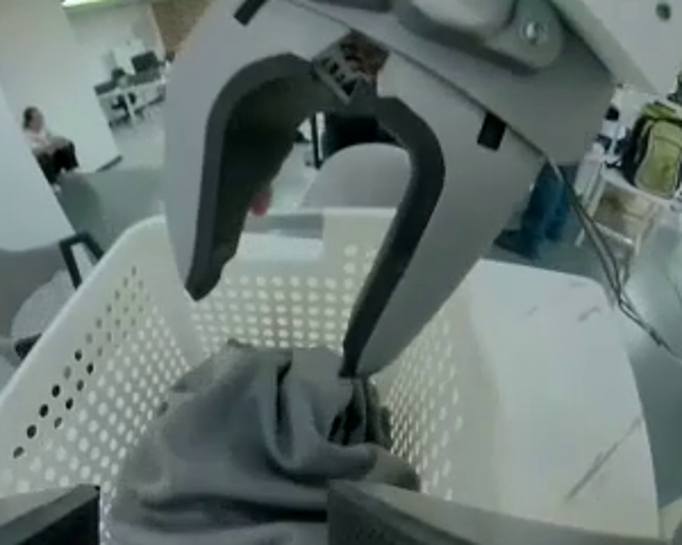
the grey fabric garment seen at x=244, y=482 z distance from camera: 16.2 centimeters
